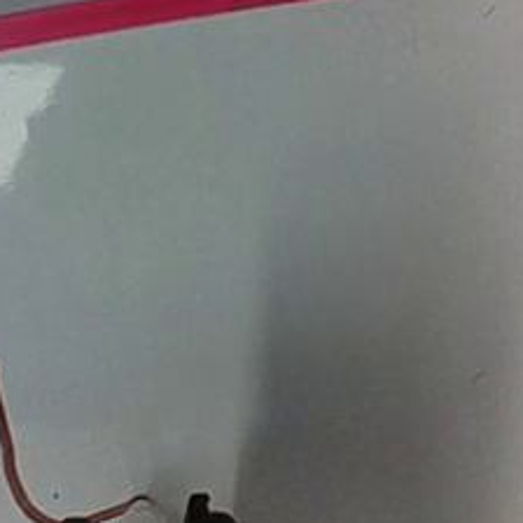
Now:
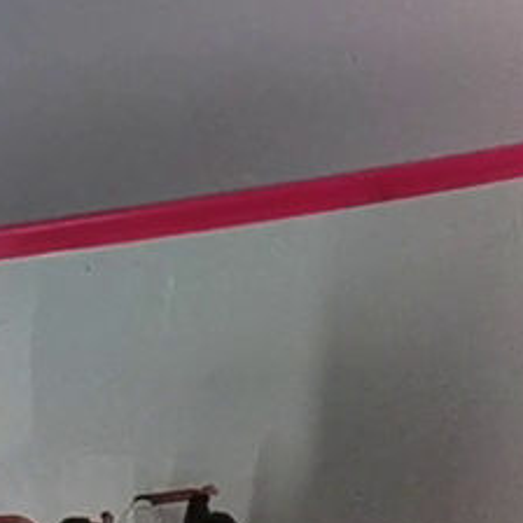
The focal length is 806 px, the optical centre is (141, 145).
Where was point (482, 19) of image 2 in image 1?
out of view
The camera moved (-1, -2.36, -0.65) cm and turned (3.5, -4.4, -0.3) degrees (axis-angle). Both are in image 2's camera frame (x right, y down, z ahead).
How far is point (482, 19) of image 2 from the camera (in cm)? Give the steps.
Match in image 1: out of view, so can't triangulate
Depth ~ 33.0 cm
